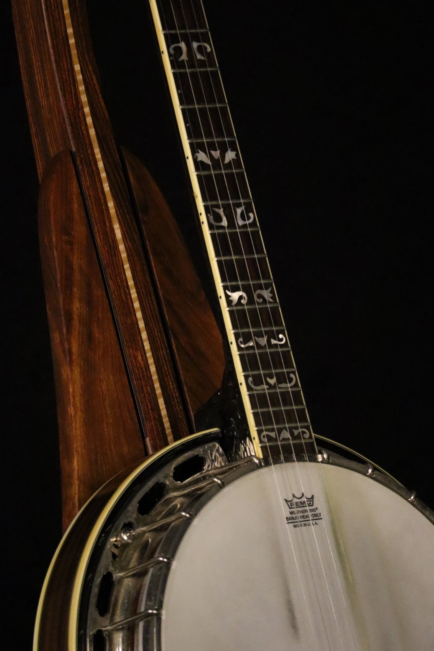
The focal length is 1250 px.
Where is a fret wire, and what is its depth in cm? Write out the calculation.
Position in the image: (282, 426)
Edges: (255, 428), (310, 423)
Span in pixels = √((310 − 255)² + (428 − 423)²) = 55 px
Physical span ≈ 4.8 cm
Distance = focal length × physical span ÷ span in pixels = 1250 × 4.8 ÷ 55 = 109.1 cm
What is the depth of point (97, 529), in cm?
102.0
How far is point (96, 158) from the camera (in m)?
1.253
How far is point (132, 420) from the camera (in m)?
1.199
